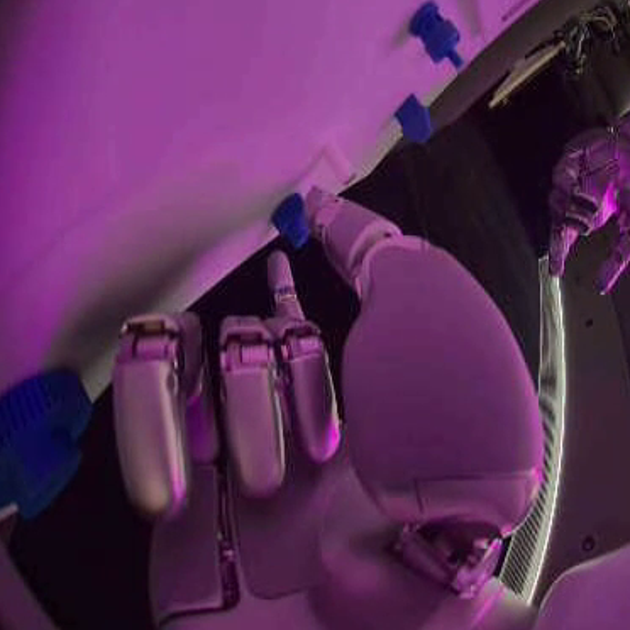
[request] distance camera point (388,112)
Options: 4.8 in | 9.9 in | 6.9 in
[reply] 4.8 in
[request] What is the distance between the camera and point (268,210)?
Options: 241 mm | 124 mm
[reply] 124 mm
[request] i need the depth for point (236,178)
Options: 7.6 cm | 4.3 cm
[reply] 7.6 cm
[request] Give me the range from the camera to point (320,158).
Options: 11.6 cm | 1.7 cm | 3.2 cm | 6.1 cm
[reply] 11.6 cm
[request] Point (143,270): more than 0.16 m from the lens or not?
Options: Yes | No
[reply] No
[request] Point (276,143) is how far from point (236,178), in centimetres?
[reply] 1.8 cm
